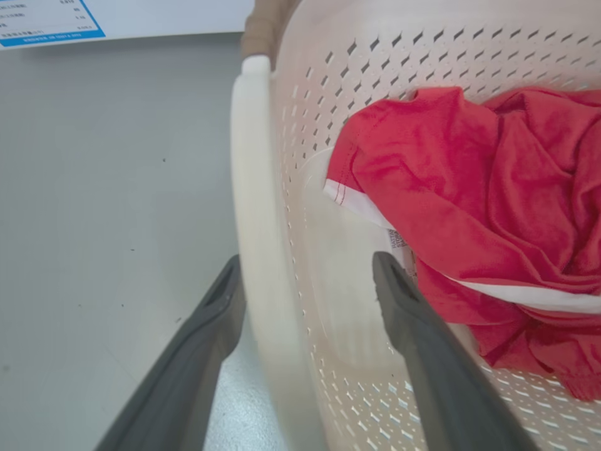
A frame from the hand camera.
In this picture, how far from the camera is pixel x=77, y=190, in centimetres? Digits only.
24.0

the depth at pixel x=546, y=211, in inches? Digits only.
7.4

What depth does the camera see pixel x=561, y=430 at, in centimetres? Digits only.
14.5

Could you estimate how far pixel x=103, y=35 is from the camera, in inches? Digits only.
9.3

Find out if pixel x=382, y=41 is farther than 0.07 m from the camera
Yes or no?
yes

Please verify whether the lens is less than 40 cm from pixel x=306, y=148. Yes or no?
yes

